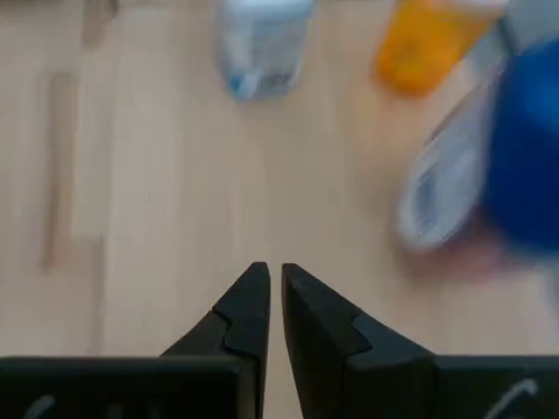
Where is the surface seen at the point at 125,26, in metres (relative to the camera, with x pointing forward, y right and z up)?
(0.207, -0.088, 0.104)

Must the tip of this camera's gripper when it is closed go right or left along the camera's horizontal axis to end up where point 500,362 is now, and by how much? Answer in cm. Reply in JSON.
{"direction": "right", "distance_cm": 2.1}

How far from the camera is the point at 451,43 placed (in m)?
0.179

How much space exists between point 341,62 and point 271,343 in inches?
6.06

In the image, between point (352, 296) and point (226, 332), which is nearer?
point (226, 332)

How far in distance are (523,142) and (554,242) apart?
0.032m

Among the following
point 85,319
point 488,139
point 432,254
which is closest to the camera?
point 488,139

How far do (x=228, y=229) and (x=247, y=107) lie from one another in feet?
0.221

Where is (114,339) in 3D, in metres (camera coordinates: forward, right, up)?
(0.151, -0.069, -0.054)

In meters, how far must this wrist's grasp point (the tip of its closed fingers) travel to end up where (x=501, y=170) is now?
0.077

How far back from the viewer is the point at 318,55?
0.215m

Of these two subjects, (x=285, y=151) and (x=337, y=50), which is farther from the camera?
(x=337, y=50)

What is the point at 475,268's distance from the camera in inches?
6.39

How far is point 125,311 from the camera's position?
155 mm

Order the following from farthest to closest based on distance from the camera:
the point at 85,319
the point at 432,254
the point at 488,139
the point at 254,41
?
the point at 85,319
the point at 432,254
the point at 254,41
the point at 488,139

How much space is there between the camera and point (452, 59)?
19.3cm

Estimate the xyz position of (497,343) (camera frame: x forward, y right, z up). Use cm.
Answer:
(17.0, 9.3, -5.8)

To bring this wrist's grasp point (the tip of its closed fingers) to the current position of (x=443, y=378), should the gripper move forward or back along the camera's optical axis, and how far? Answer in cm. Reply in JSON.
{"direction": "back", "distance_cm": 7.0}

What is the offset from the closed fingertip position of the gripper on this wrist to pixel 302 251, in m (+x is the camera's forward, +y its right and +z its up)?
(0.065, 0.010, 0.000)

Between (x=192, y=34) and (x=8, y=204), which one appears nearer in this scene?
(x=192, y=34)

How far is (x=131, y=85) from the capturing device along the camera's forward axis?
194 millimetres

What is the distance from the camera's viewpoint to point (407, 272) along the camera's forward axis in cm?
17.7

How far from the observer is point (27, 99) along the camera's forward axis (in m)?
0.345

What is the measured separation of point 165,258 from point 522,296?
161 millimetres

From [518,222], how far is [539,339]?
0.080 metres

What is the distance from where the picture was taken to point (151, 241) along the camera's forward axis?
6.58 inches

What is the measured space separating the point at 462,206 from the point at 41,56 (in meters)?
0.410
